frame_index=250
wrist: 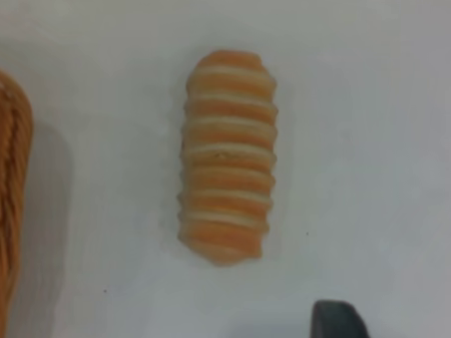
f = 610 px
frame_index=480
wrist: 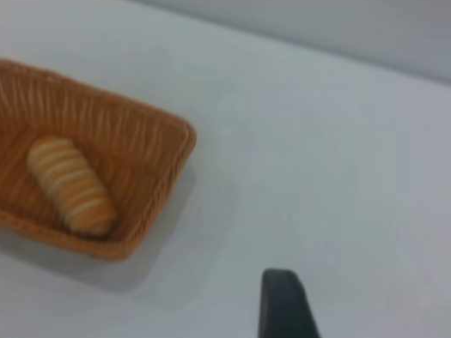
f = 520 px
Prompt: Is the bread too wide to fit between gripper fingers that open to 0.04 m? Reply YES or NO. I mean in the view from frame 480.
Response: YES

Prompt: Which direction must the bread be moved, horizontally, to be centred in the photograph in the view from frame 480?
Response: right

